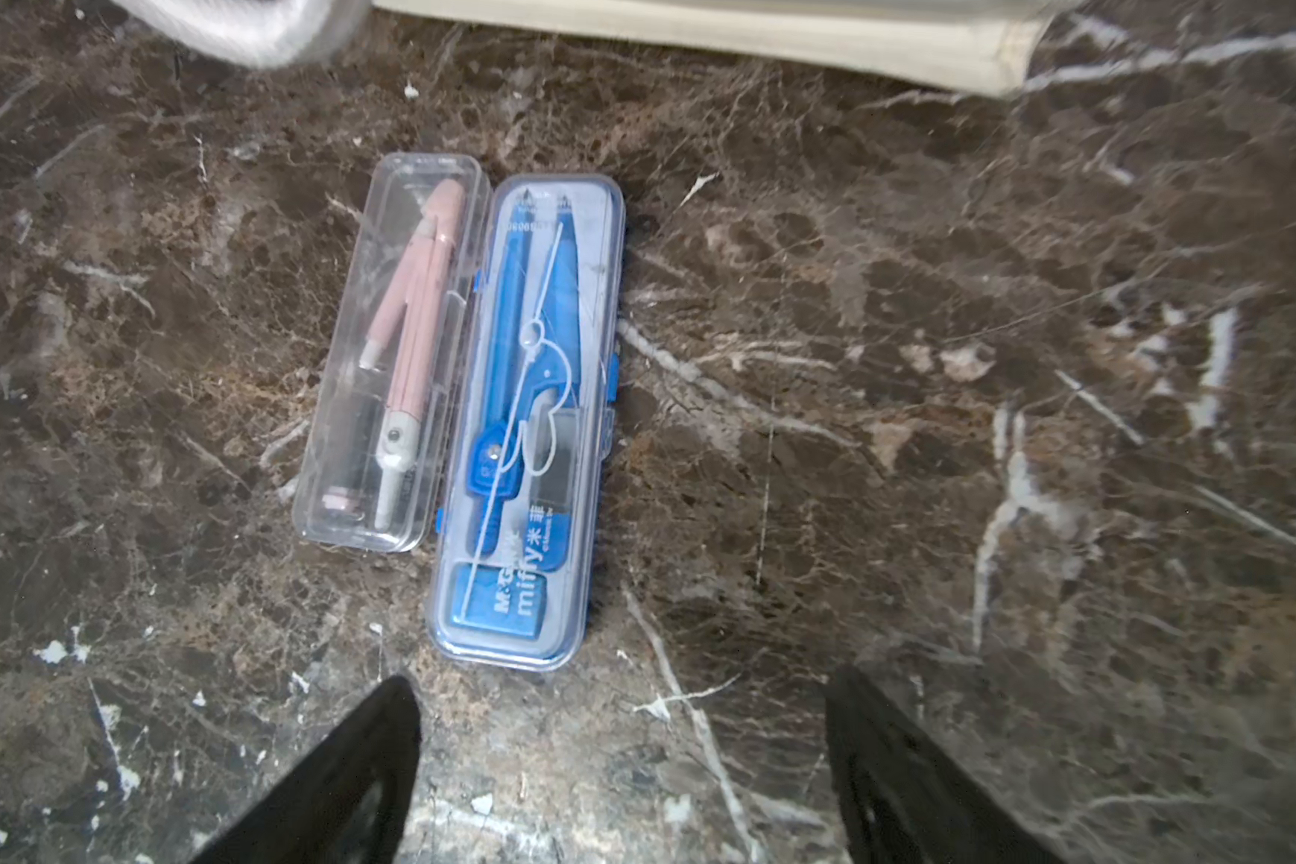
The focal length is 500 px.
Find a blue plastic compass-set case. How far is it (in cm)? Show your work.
Position in the image: (525, 426)
Opposite edges: (499, 665), (565, 174)
Span in the image = √((565 - 499)² + (665 - 174)²) = 495 px
Real span ≈ 15.7 cm
Depth = focal length × real span / span in the image = 500 × 15.7 / 495 = 15.9 cm
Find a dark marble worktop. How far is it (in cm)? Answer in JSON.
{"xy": [913, 433], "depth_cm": 16.3}
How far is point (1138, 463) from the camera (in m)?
0.152
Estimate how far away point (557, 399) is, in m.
0.166
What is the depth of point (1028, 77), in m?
0.182
